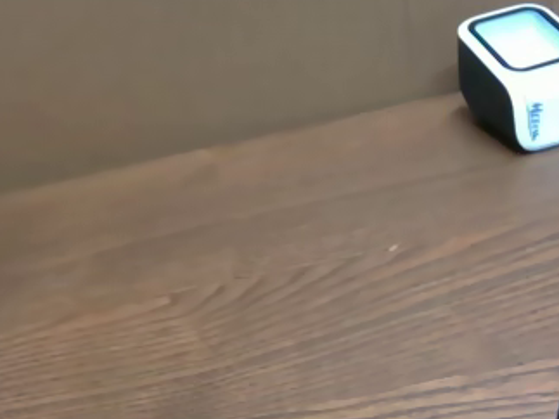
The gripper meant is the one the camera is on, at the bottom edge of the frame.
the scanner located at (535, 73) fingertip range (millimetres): 436
